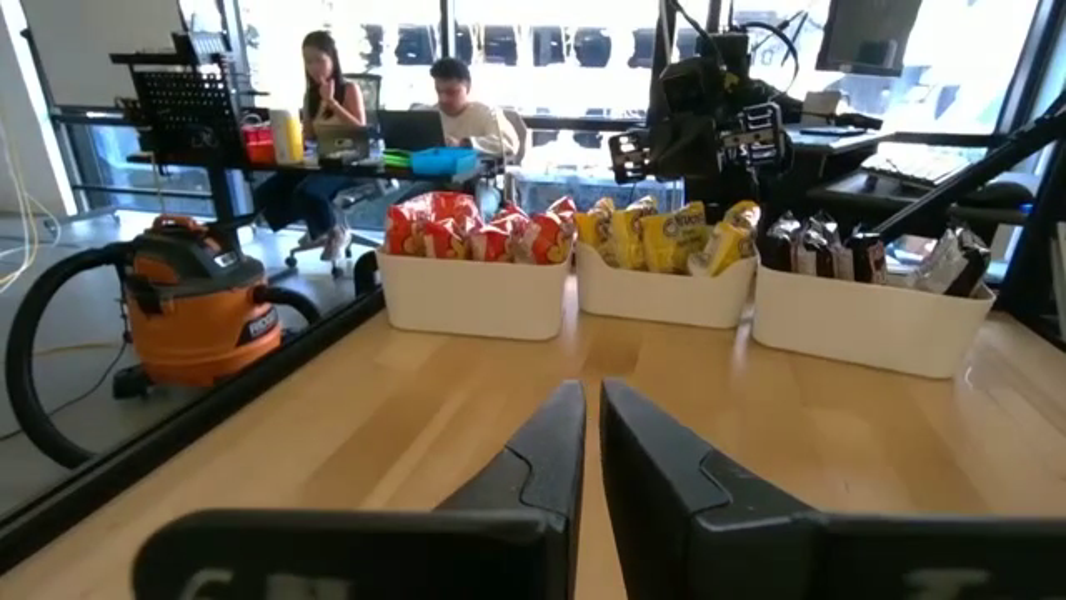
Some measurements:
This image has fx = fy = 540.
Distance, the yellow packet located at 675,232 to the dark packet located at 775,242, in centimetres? Straight line: 9.8 centimetres.
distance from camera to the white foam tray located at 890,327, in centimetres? Somewhere near 50.2 centimetres.
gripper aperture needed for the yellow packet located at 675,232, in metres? 0.066 metres or so.
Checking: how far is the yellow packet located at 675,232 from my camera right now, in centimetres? Its depth is about 56.8 centimetres.
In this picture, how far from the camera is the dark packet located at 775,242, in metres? The depth is 0.535 metres.
